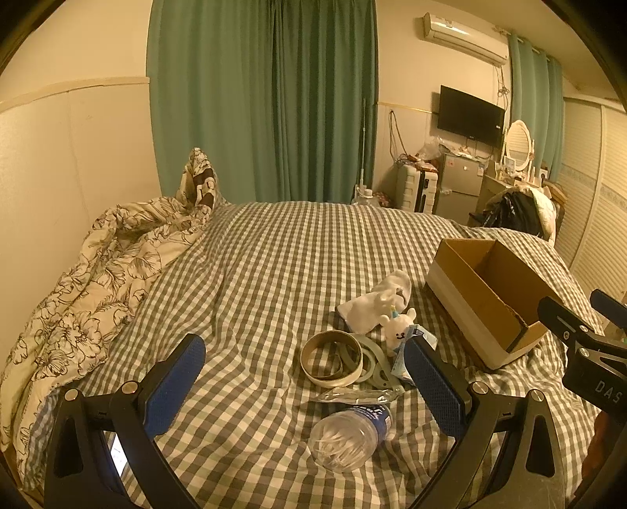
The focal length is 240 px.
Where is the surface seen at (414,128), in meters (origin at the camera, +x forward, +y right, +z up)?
(1.882, 1.067, 1.344)

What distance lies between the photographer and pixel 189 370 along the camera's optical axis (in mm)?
86

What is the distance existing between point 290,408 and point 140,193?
91.6 centimetres

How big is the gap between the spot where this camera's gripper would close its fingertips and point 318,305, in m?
0.28

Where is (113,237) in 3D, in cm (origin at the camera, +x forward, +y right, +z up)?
(46.1, -47.9, 7.2)

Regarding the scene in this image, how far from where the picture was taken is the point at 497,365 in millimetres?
234

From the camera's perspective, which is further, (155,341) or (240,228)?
(240,228)

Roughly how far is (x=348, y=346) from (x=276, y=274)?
203mm

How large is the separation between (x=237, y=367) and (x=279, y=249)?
30.4 cm

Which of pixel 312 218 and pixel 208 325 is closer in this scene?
pixel 208 325

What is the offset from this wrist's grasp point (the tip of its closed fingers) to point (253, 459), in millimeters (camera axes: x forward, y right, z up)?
(23, -44, -132)

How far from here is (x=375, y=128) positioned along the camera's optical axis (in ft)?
6.54

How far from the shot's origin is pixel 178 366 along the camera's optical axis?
3.06 inches

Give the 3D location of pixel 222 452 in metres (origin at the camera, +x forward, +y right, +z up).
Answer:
(0.157, -0.073, -0.165)

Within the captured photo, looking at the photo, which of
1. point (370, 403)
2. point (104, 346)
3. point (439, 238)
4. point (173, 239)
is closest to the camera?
point (370, 403)

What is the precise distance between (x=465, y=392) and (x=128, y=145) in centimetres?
101.2

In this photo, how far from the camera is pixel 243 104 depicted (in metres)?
1.36

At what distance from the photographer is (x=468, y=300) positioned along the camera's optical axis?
30.2 cm

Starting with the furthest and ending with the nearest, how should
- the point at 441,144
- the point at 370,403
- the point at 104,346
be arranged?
the point at 441,144
the point at 104,346
the point at 370,403

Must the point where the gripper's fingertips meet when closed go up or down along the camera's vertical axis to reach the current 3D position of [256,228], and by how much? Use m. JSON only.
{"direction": "up", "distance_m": 0.135}

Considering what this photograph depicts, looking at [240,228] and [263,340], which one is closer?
[263,340]

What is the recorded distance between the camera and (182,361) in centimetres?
8.1

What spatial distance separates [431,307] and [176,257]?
0.51 meters

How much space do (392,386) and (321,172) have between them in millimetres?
2421

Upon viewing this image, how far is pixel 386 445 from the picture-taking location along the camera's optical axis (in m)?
0.20

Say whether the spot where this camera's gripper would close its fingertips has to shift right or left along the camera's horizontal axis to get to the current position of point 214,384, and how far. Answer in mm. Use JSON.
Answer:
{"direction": "left", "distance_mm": 98}

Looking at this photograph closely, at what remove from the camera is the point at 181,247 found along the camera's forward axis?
46.5 cm
